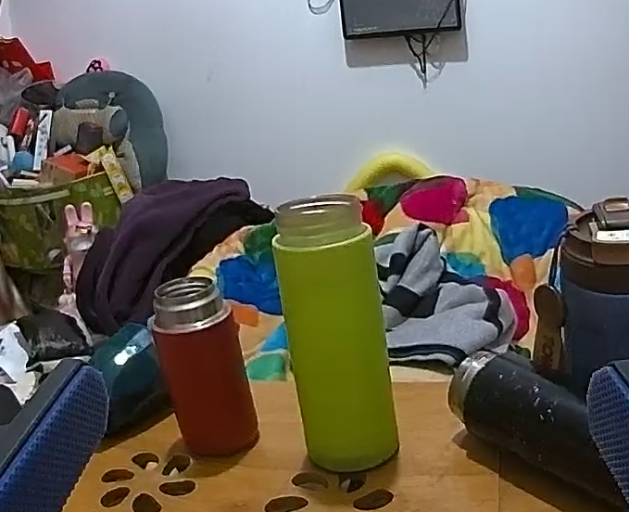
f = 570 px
Camera distance of the point at (x=163, y=160)?

2.06 m

dist the point at (x=163, y=160) to the point at (x=588, y=120)?

1.53 m

what's the real distance the point at (x=564, y=22) to the point at (x=402, y=82)

0.60 m

The point at (x=71, y=467) — depth?

0.10 m

Please report the distance between the lens and the point at (x=220, y=322).

0.38 m

